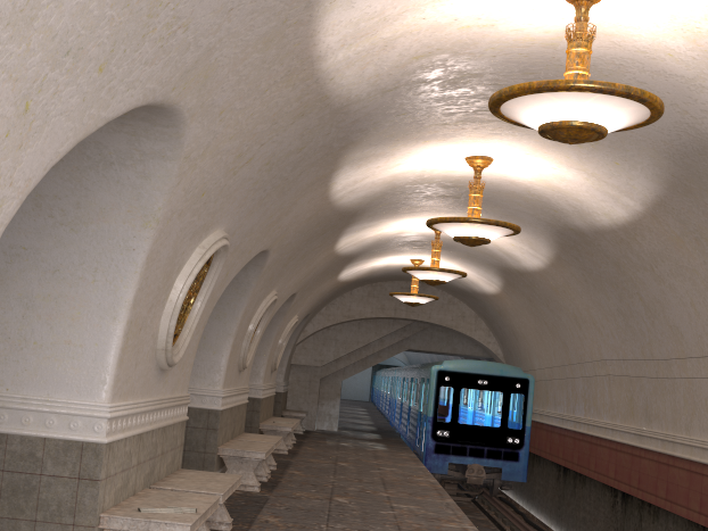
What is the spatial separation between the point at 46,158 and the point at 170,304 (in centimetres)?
364

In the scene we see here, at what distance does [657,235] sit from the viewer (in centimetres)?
1070

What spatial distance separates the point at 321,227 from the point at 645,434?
5.13 meters

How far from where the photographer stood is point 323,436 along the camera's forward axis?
24651mm

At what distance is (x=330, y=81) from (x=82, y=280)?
6.98 feet

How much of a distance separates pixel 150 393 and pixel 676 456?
7.10 m

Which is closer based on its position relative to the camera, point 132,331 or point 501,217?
point 132,331

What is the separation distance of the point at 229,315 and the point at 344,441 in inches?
455

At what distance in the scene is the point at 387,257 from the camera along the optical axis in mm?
19880

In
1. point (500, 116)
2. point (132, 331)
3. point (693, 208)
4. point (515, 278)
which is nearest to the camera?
point (500, 116)

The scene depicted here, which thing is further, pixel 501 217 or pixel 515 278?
pixel 515 278

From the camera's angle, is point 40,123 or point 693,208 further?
point 693,208

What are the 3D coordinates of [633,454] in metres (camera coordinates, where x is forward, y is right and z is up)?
(14.10, 3.88, -2.63)

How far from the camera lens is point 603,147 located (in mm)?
9393

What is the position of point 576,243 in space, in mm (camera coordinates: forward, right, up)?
(13257, 2887, 277)

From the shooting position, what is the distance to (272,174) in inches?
326

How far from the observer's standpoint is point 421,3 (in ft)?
20.0

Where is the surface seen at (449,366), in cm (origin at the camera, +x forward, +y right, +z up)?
(2107, 198, -211)

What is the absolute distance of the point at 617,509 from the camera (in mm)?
14944

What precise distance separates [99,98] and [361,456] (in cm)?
1601

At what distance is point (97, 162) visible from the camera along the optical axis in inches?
235

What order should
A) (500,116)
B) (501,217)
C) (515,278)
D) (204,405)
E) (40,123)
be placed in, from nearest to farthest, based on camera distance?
(40,123) < (500,116) < (204,405) < (501,217) < (515,278)

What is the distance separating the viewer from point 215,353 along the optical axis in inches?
492
